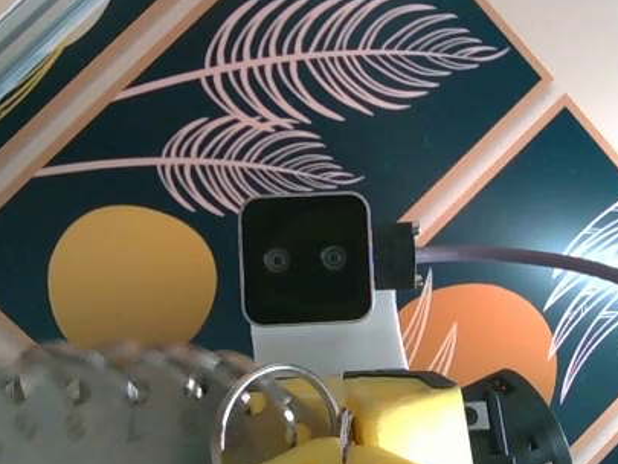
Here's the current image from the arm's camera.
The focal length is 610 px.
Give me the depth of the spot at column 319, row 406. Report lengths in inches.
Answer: Roughly 4.2 in.
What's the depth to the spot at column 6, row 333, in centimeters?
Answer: That's 65.0 cm.
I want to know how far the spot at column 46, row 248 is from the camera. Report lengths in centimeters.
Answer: That's 65.2 cm.
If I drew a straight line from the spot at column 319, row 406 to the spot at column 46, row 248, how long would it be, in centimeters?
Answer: About 61.4 cm, straight-line.
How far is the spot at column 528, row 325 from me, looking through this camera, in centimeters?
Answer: That's 70.1 cm.
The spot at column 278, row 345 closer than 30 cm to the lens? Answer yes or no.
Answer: Yes.
